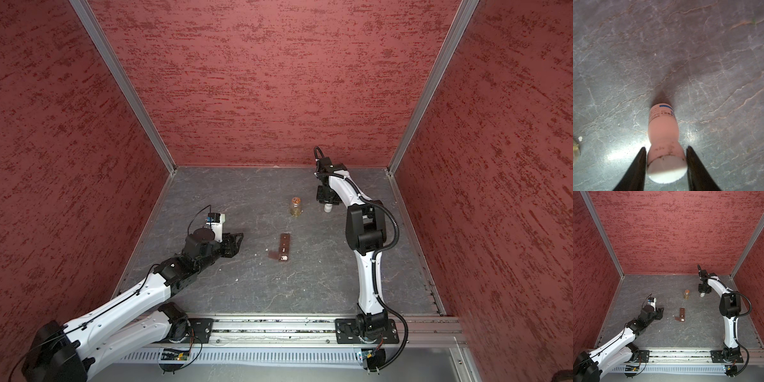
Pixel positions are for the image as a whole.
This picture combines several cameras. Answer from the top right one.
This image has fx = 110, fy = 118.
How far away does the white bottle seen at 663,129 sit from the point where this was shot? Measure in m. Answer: Somewhere near 0.102 meters.
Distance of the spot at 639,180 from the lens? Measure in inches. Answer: About 3.0 inches from the camera.
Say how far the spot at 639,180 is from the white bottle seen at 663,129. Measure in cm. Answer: About 4.0 centimeters apart.
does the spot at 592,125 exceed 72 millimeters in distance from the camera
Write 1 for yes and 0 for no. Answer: 1
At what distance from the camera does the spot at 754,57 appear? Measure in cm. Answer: Close to 14.7 centimeters.
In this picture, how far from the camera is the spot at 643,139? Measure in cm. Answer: Approximately 15.8 centimeters.
